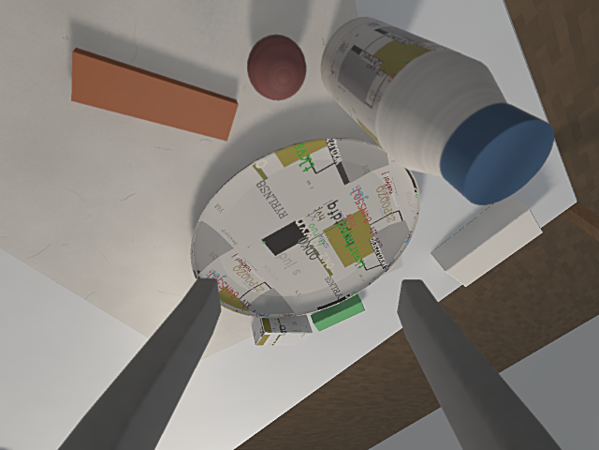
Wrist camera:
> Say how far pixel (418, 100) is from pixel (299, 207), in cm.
~13.4 centimetres
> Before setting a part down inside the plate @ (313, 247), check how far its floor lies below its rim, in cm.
~1.0 centimetres
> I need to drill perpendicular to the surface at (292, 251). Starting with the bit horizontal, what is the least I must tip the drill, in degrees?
~90 deg
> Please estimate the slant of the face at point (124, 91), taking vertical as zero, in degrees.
~90 deg
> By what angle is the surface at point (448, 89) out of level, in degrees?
~67 deg
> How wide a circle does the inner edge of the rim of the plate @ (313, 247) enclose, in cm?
~18.1 centimetres
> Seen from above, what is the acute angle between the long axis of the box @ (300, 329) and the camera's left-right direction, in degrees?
~28 deg
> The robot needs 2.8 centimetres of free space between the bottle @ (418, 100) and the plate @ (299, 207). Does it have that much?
no
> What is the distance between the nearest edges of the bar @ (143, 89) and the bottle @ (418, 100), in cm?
~4.9 centimetres
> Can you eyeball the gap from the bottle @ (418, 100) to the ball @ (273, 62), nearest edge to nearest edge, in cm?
~1.4 centimetres
